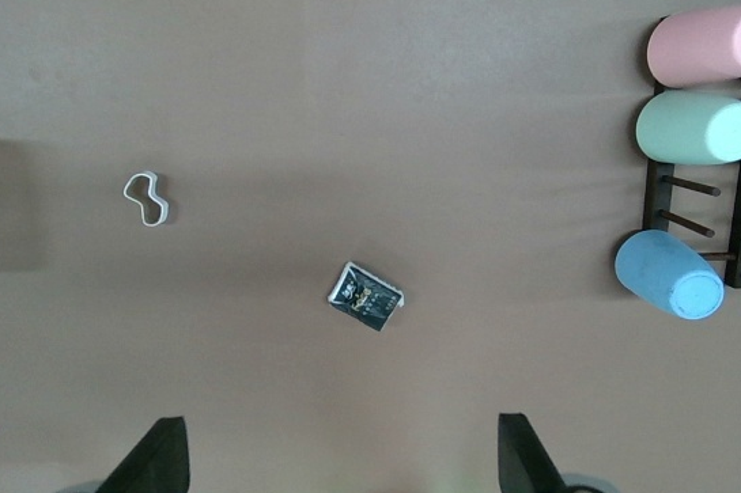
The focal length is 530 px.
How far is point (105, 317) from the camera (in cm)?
66.4
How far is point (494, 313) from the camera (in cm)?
66.7
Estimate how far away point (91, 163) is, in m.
0.62
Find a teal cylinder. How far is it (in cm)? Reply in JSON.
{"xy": [696, 128], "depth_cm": 50.9}
